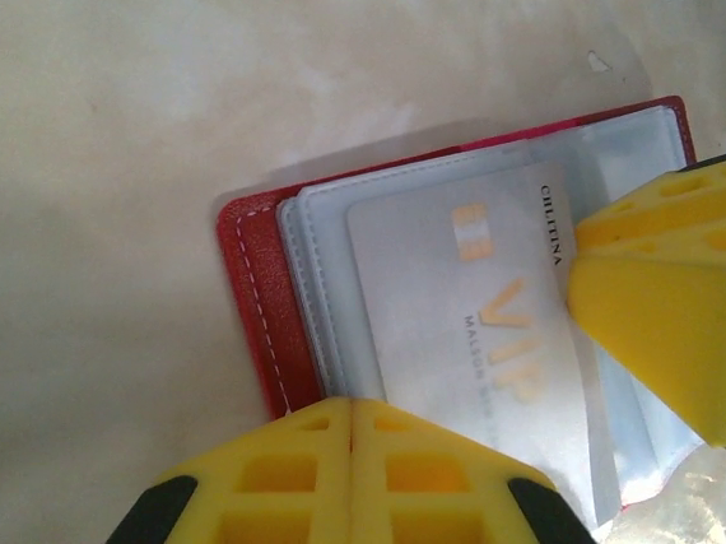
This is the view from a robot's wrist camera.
[INFO] TCP centering move for the red card holder near x=249, y=237: 0.7 in to the left, then 1.3 in up
[INFO] TCP centering move for the white credit card near x=464, y=257: 0.9 in to the right, then 1.0 in up
[INFO] the white credit card near x=464, y=257 approach depth from the fingertips: 0.8 in
[INFO] gripper advance needed to reach the red card holder near x=249, y=237: 0.5 in
